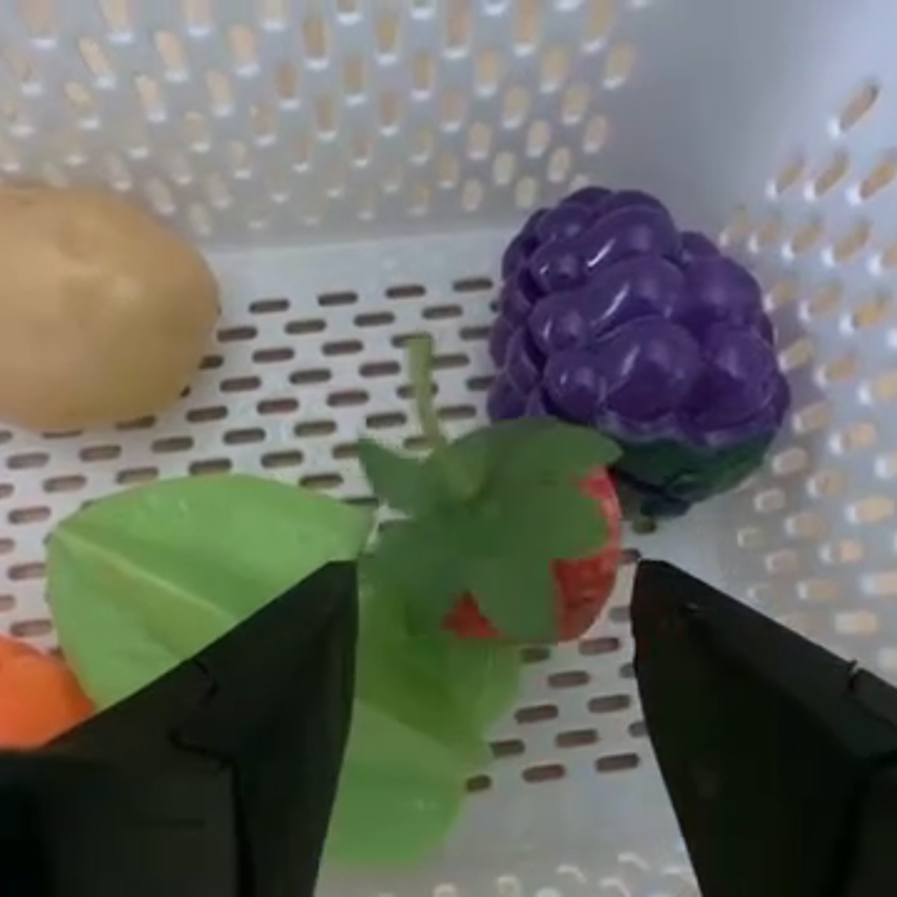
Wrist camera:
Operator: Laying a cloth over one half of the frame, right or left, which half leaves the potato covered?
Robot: Left
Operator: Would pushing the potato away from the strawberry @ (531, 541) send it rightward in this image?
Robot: No
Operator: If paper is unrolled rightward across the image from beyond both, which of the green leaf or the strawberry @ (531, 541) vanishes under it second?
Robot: The strawberry
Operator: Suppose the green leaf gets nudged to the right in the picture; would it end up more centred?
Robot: Yes
